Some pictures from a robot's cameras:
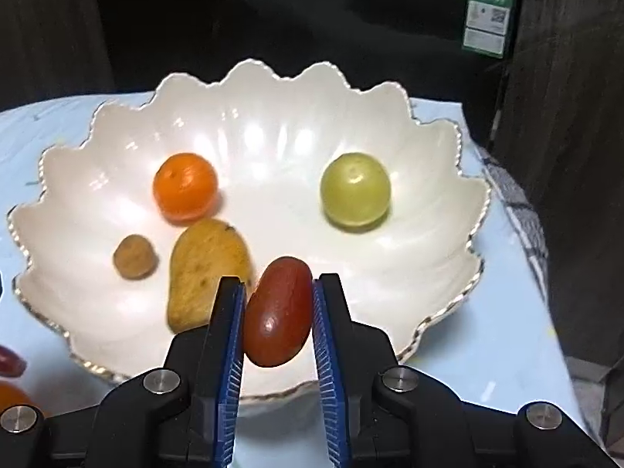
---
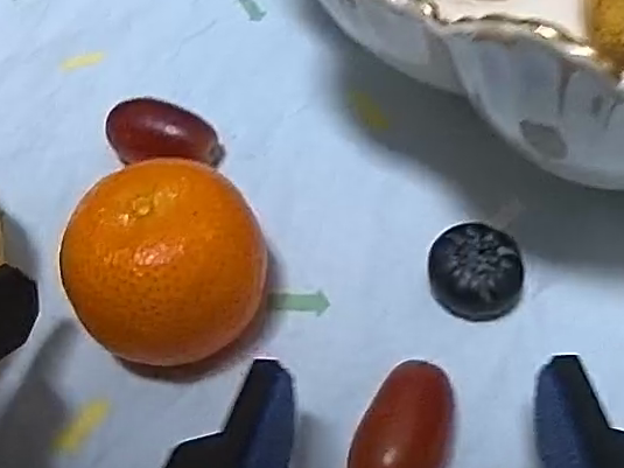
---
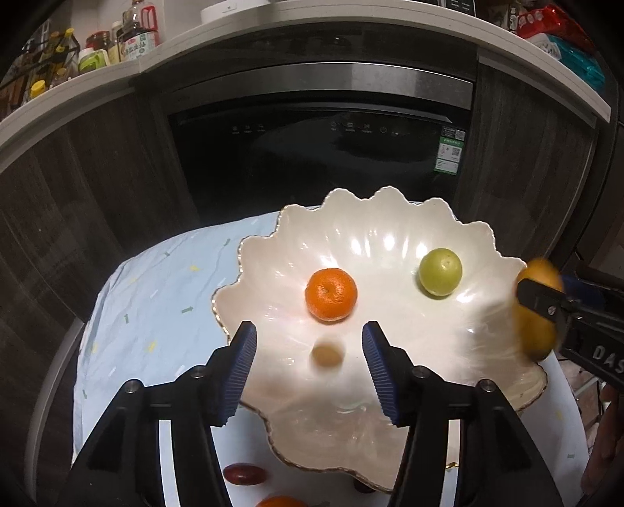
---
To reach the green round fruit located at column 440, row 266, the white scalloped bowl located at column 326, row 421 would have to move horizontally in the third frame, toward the right.
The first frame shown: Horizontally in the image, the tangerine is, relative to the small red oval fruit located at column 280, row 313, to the left.
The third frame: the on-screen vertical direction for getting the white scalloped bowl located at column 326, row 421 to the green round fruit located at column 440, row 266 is up
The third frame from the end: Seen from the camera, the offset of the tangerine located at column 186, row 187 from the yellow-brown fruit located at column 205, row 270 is 22 mm to the left, 43 mm up and 61 mm forward.
